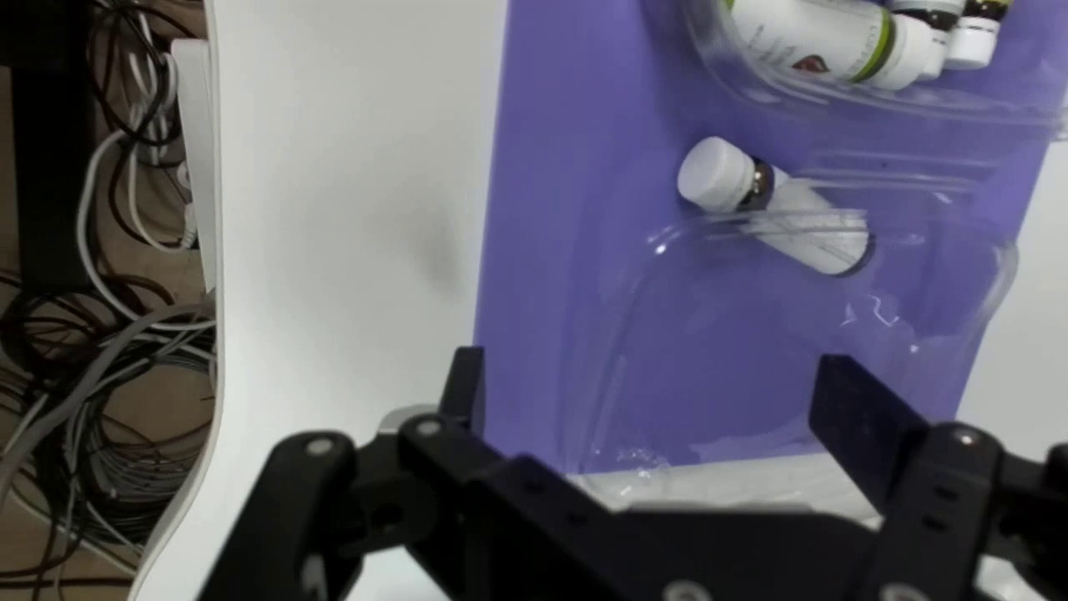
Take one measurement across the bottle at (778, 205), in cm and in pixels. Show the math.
Physical size ≈ 2.1 cm
Edges: (760, 240), (790, 185)
Size in the image = sqrt((790 - 760)^2 + (240 - 185)^2) = 63 px
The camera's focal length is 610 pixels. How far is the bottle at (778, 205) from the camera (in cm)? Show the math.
Depth = focal length * physical size / size in the image = 610 * 2.1 / 63 = 20.3 cm
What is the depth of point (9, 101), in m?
0.689
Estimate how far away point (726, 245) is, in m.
0.232
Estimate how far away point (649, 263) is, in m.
0.222
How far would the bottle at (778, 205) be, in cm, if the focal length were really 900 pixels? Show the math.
Depth = focal length * physical size / size in the image = 900 * 2.1 / 63 = 30.0 cm
